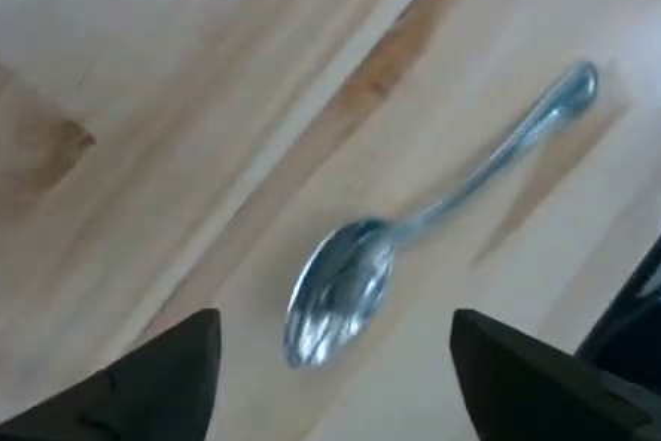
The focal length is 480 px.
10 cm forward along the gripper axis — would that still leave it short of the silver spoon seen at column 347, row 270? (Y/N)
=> N
